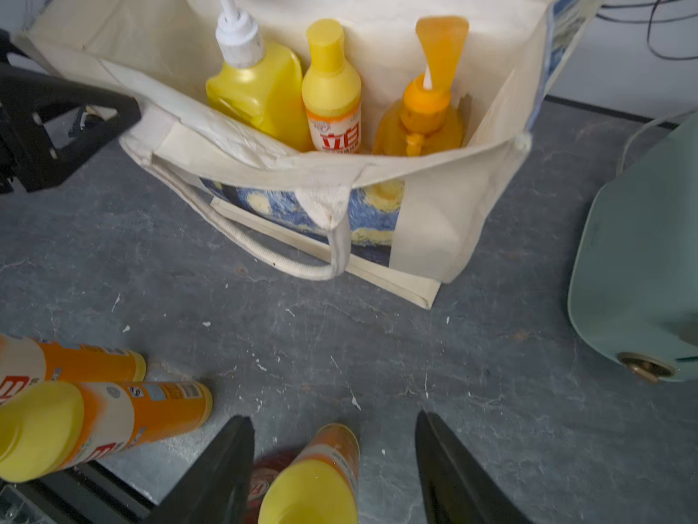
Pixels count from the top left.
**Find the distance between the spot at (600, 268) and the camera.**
Approximately 335mm

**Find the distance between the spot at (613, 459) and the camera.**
Approximately 328mm

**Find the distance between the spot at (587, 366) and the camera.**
Approximately 359mm

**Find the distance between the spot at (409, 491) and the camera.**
Approximately 324mm

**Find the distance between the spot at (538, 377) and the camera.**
Approximately 357mm

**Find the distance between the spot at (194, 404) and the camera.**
Approximately 315mm

